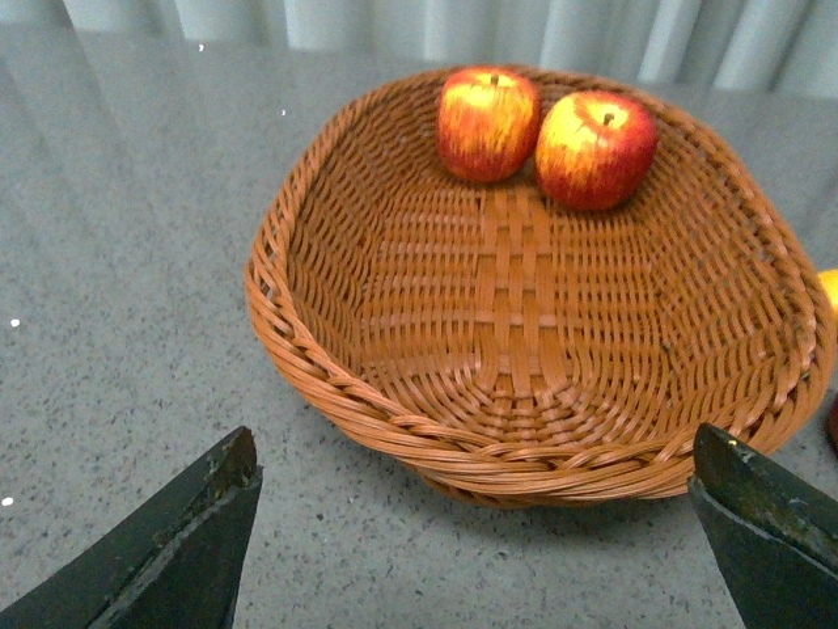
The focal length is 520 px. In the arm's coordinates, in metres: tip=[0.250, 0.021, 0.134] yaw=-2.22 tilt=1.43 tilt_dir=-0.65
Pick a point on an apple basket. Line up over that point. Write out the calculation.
Apple basket: at (537, 353)
Spot straight below the gripper: below the picture
Error right in the picture: about 0.051 m
Error up in the picture: about 0.120 m
Picture right, in the arm's axes = (cos(yaw), sin(yaw)) = (cos(-2.22), sin(-2.22)) = (-0.605, -0.797)
Picture up, in the arm's axes = (-sin(yaw), cos(yaw)) = (0.797, -0.605)
Move = error right * picture right + error up * picture up = 0.051 * (-0.605, -0.797) + 0.120 * (0.797, -0.605) = (0.065, -0.113) m
Goal = tip + move = (0.250, 0.021) + (0.065, -0.113) = (0.315, -0.092) m
Length of the move = sqrt(0.065^2 + (-0.113)^2) = 0.130 m
Lined up already (within 0.02 m)? 0.130 >= 0.02, so no
